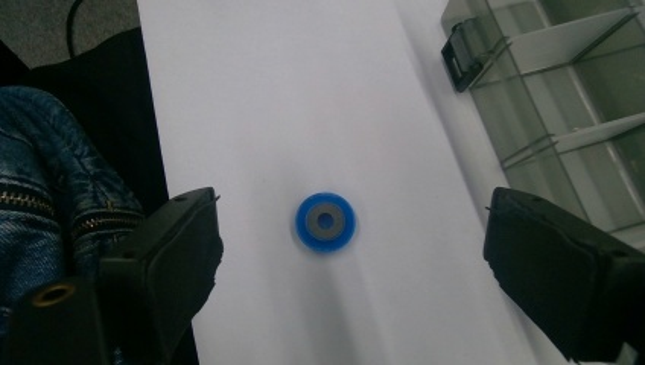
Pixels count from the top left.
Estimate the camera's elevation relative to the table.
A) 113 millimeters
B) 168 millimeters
B
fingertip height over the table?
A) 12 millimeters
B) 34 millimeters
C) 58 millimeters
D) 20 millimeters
C
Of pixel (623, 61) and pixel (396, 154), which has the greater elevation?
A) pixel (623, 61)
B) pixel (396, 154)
A
